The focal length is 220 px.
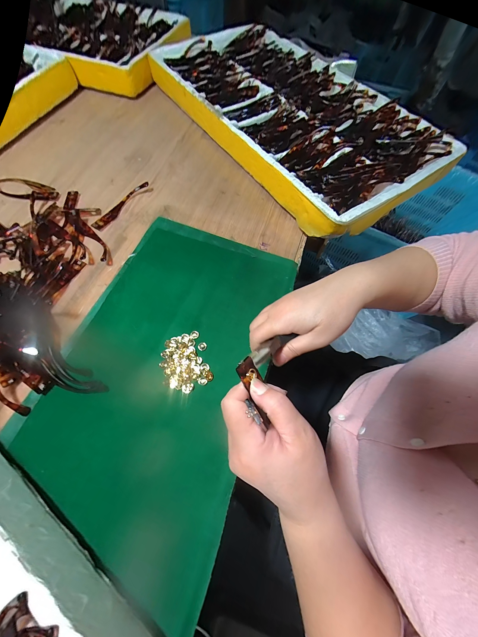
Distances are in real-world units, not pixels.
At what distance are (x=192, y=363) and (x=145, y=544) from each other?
0.197 m

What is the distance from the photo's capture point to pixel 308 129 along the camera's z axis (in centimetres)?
47.0

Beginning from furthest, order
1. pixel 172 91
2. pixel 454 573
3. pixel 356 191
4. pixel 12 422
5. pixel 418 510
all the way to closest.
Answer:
pixel 172 91 → pixel 356 191 → pixel 12 422 → pixel 418 510 → pixel 454 573

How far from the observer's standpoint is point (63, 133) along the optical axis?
1.816 feet

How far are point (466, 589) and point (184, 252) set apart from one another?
0.447m

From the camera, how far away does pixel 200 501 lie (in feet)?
0.803

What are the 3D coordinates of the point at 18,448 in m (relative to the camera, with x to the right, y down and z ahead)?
(-0.270, 0.161, 0.269)

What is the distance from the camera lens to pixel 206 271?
0.376 meters

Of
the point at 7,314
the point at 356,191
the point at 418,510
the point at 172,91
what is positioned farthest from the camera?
the point at 172,91

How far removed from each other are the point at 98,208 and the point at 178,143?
0.247 m

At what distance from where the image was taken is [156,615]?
21.2cm

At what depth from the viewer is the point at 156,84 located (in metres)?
0.619

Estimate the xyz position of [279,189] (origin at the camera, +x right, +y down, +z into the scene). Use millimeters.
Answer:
(76, -242, 414)

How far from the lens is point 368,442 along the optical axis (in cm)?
22.8

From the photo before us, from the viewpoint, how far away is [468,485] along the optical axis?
15.4 centimetres

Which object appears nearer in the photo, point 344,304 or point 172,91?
point 344,304

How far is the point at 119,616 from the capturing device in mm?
194

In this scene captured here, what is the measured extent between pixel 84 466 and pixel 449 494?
13.86 inches

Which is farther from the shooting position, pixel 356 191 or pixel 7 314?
pixel 356 191

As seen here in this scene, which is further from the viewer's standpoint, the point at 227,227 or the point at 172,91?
the point at 172,91

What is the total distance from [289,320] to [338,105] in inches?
23.40

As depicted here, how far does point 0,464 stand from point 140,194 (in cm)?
47.5

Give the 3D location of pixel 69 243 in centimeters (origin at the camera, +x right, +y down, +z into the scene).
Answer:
(-30.5, -13.4, 39.8)
